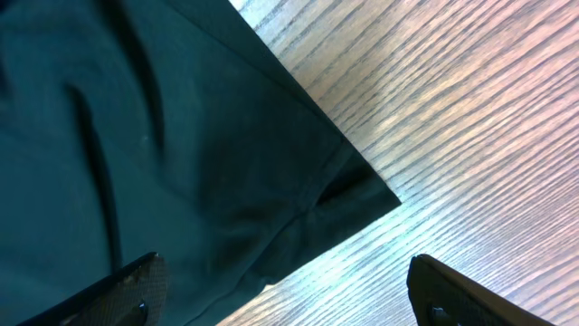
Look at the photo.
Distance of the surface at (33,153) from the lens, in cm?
Close to 17.4 cm.
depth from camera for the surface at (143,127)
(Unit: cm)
It's roughly 17.0 cm from the lens.
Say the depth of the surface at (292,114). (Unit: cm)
Around 17.0 cm.
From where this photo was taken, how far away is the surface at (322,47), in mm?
Looks like 159 mm.
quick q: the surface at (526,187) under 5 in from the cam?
No
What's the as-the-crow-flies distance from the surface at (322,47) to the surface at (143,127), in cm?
It's about 11.1 cm.
